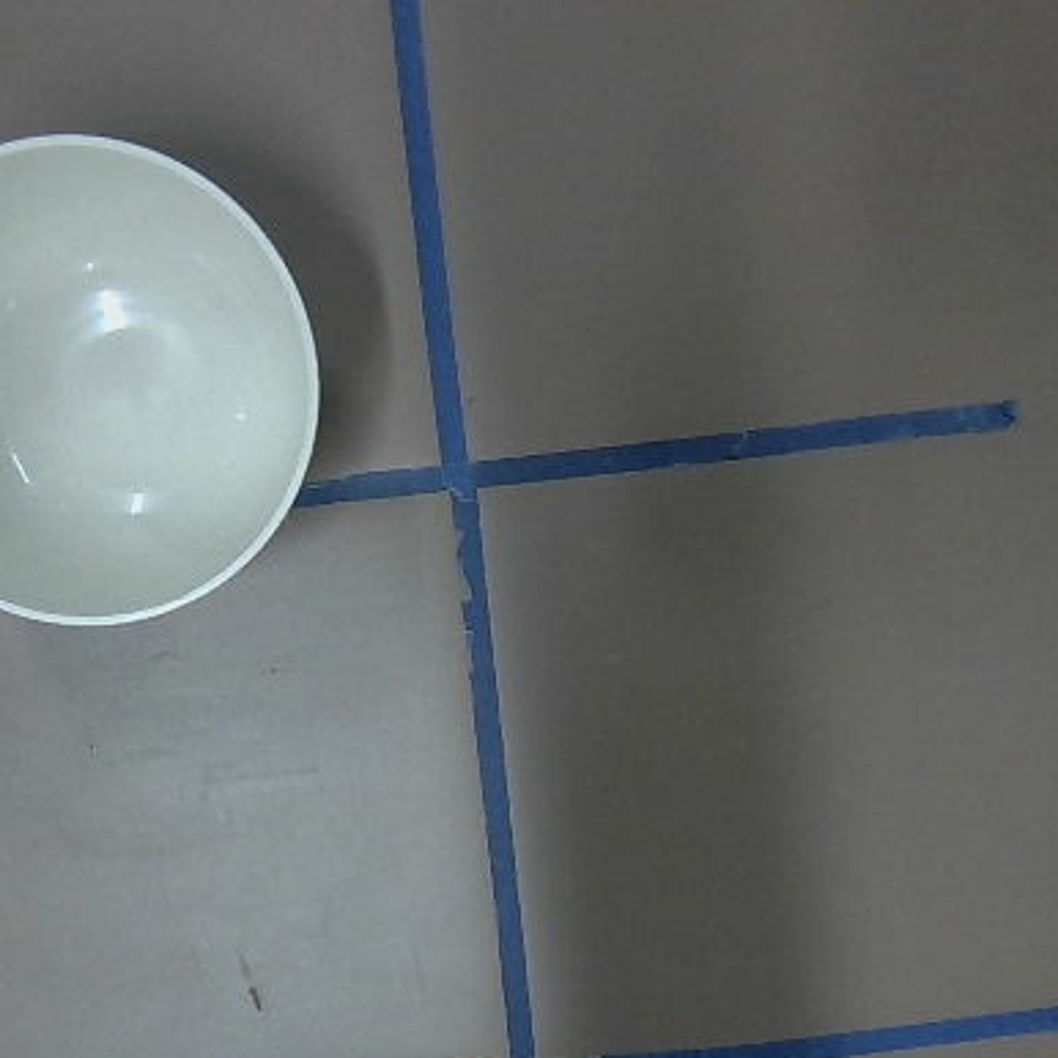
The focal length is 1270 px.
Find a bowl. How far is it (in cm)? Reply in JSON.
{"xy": [78, 368], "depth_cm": 46.5}
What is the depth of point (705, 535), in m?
0.474
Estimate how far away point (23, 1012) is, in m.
0.502
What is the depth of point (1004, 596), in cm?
47.7
